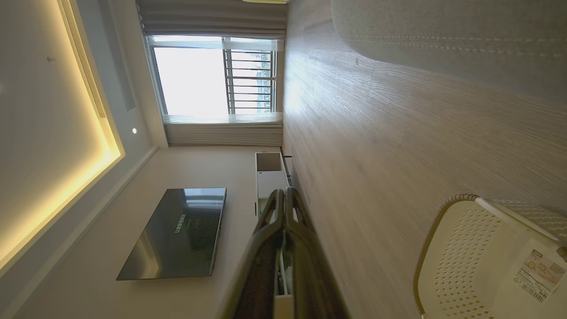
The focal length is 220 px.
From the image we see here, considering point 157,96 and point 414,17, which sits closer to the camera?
point 414,17

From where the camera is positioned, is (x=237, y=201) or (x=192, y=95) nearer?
(x=237, y=201)

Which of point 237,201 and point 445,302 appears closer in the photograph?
point 445,302

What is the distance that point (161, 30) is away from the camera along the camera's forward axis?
10.010 ft

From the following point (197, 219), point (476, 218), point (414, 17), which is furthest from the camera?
point (197, 219)

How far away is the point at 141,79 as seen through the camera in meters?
3.111

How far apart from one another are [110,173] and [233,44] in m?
2.497

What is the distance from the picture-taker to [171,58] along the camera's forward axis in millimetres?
3369

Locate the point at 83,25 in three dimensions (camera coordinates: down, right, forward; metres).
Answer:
(-1.378, -2.040, 2.140)

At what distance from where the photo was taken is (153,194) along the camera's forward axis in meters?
2.637

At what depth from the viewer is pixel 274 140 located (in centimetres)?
381.4

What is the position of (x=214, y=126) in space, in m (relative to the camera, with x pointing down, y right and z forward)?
(-0.548, -1.128, 3.634)

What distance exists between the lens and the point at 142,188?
273.4cm

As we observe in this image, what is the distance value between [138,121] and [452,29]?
12.699 ft

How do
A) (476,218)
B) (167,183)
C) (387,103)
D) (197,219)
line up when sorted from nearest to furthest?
(476,218) < (387,103) < (197,219) < (167,183)

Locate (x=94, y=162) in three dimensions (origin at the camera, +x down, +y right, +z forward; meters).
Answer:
(0.037, -2.227, 2.543)

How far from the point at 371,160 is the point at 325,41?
942 millimetres

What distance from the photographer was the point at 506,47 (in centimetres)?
12.3

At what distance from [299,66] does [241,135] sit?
5.919 feet

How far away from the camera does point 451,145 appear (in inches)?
21.19

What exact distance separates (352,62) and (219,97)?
3.042m

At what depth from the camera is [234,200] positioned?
2.542m

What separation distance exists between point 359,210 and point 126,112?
3.267 metres
